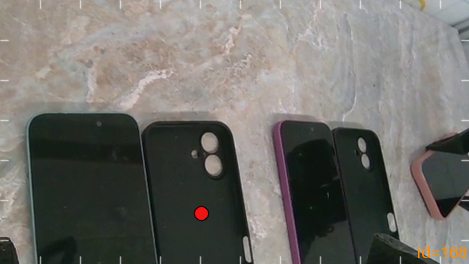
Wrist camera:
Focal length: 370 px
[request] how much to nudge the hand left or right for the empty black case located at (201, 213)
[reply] 0.01 meters right
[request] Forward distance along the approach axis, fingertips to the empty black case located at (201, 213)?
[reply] Approximately 0.13 meters
